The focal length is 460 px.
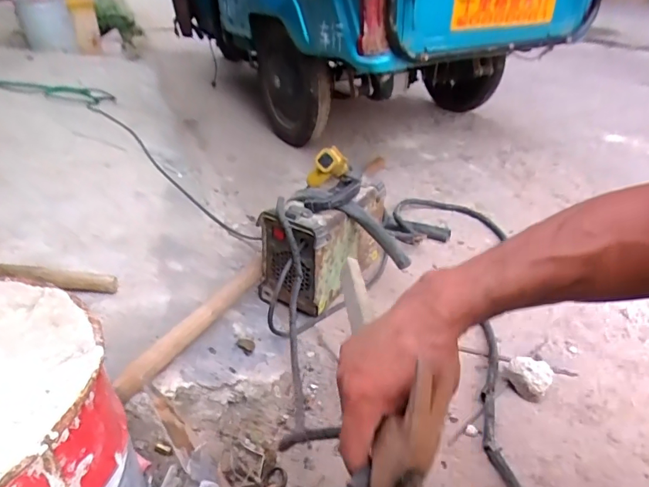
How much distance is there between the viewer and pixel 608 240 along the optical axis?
32.8cm

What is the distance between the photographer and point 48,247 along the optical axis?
941 mm

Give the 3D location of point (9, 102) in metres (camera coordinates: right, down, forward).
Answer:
(-1.163, -0.519, 1.685)

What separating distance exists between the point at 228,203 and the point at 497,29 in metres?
0.937

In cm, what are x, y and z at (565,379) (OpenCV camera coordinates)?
(39.6, 22.4, 74.8)

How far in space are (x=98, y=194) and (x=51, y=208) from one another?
120 mm

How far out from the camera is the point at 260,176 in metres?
1.480

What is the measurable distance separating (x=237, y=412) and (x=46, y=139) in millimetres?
1214

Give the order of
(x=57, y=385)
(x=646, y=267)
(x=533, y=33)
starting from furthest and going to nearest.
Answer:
(x=533, y=33) > (x=646, y=267) > (x=57, y=385)

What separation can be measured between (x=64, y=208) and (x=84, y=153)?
408mm

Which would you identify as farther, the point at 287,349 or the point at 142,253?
the point at 142,253

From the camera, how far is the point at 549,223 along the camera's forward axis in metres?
0.359

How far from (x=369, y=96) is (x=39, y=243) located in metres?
1.253

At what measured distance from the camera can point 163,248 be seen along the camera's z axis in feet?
3.358

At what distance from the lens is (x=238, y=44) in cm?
221.8

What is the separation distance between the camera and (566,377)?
2.465 feet

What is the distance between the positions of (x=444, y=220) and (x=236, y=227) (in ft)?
1.859

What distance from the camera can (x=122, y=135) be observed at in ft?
5.545

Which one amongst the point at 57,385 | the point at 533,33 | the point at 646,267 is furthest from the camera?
the point at 533,33

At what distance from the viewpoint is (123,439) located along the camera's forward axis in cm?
37.2

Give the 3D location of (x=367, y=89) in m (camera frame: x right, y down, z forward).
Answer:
(0.161, -0.576, 1.706)

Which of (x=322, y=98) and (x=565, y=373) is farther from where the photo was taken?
(x=322, y=98)

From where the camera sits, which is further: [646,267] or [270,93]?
[270,93]
